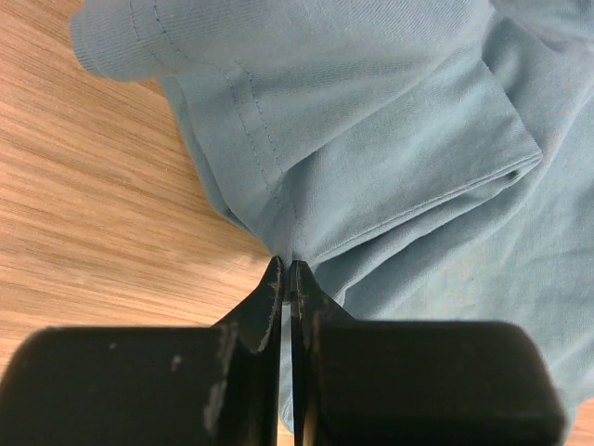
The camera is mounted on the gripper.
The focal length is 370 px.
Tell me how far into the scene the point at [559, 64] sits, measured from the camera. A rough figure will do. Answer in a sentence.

The point at [559, 64] is at a depth of 16 cm.

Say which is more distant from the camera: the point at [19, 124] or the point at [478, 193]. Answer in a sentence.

Depth comparison of the point at [19, 124] and the point at [478, 193]: the farther is the point at [478, 193].

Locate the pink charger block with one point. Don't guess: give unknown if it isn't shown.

unknown

